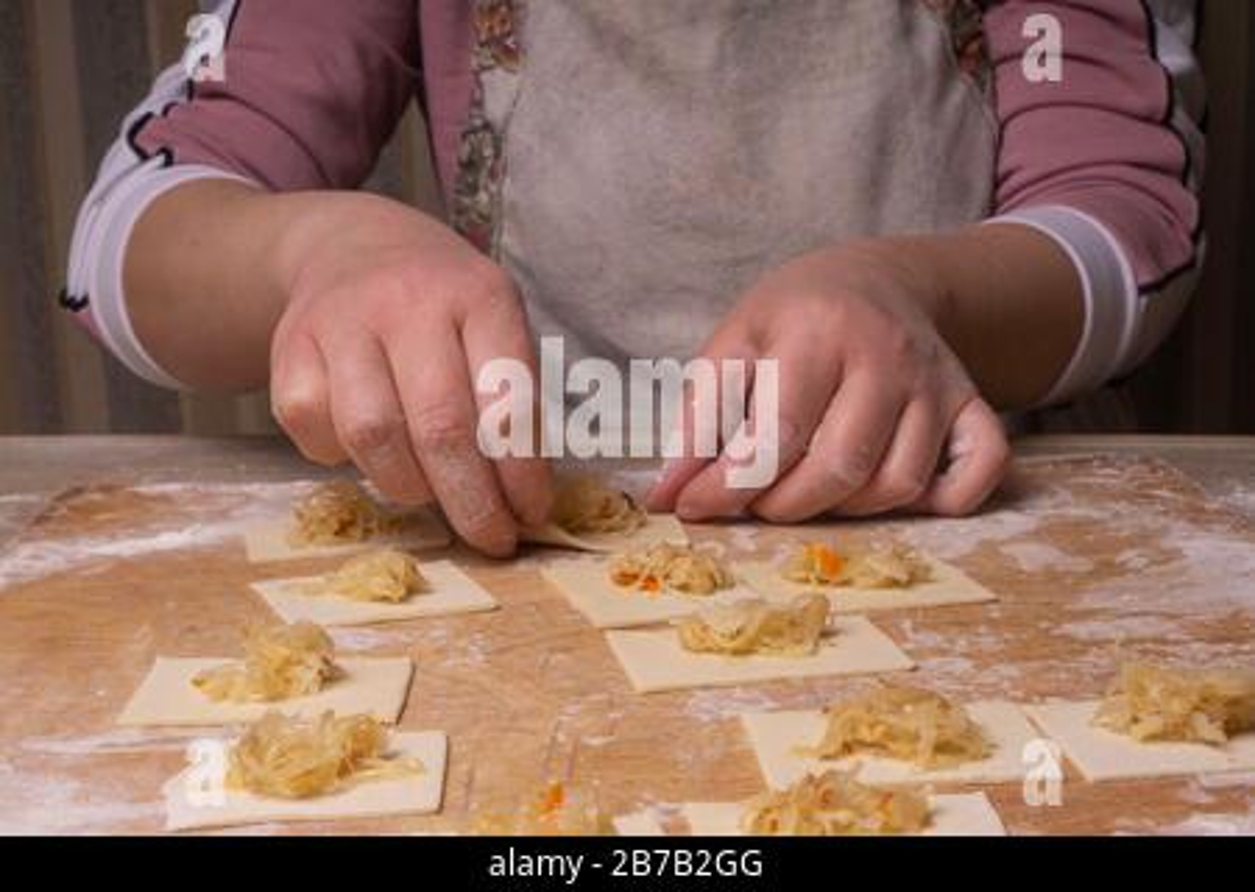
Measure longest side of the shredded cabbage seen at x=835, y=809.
Around 1.7 in
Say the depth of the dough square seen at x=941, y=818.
Around 22.8 in
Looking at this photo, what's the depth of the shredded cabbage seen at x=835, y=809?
Around 22.5 in
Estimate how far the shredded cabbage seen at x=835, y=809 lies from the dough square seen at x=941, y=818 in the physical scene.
Around 1.1 in
